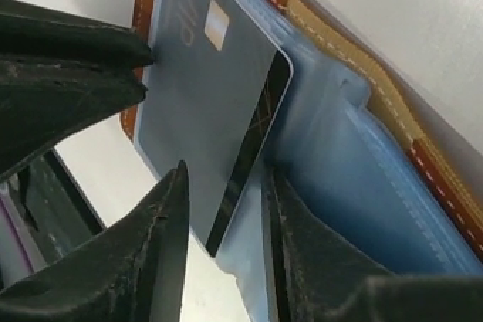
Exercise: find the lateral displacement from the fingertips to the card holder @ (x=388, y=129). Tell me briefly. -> 1.3 in to the right.
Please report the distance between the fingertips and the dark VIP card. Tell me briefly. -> roughly 1.1 in
